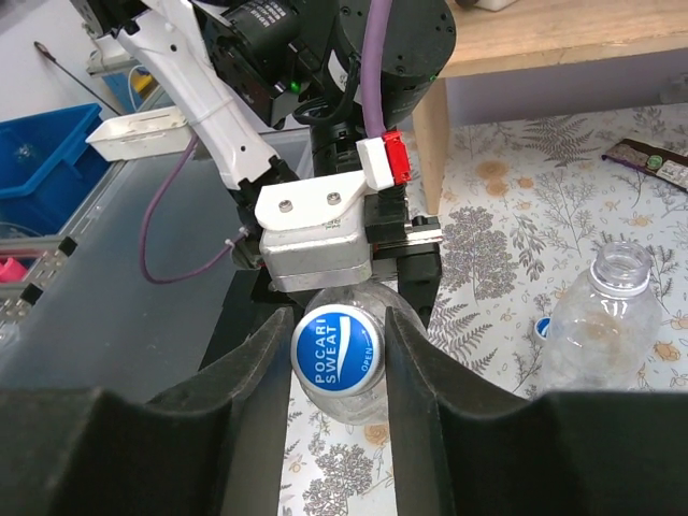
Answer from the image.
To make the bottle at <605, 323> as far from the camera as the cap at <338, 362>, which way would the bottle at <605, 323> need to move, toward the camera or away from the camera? Toward the camera.
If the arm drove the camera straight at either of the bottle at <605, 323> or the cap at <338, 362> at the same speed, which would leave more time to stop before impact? The bottle.
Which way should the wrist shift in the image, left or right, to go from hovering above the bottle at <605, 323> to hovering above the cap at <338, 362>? Left.
